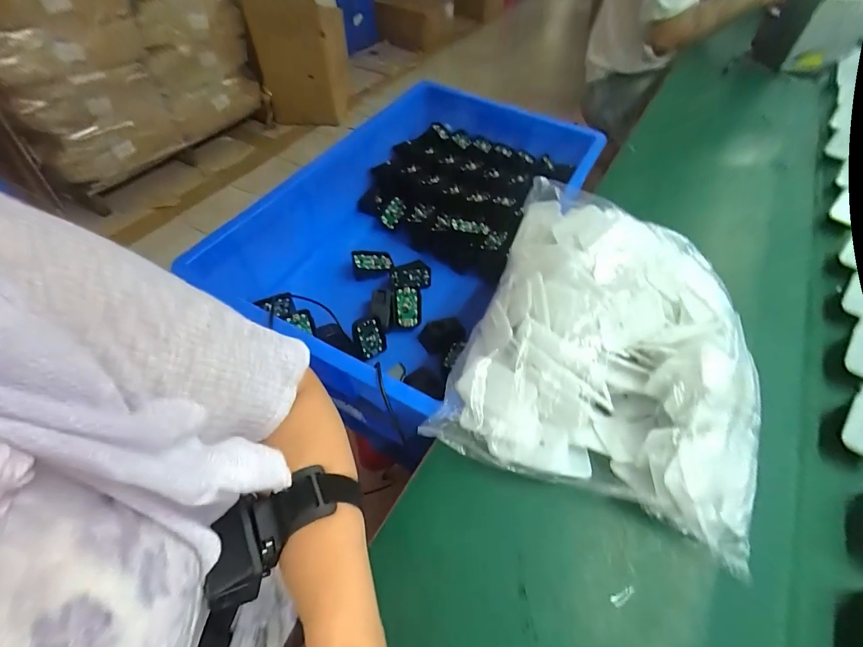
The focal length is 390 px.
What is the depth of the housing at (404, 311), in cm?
61.8
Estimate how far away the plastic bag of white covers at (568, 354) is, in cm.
40.0
